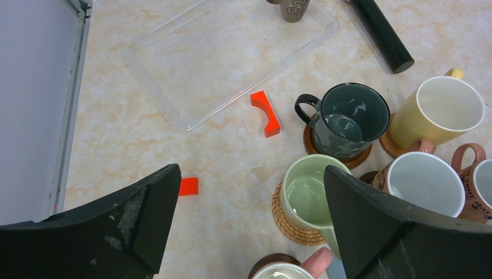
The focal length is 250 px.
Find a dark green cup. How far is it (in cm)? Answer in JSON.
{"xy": [349, 123], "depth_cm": 40.9}
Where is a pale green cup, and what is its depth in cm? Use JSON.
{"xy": [303, 196], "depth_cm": 37.3}
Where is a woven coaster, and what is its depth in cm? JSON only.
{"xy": [306, 238], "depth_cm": 35.6}
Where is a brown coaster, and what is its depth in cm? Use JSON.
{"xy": [354, 163], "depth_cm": 39.4}
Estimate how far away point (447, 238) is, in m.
0.055
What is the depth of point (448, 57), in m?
0.468
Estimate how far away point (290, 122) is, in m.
0.433
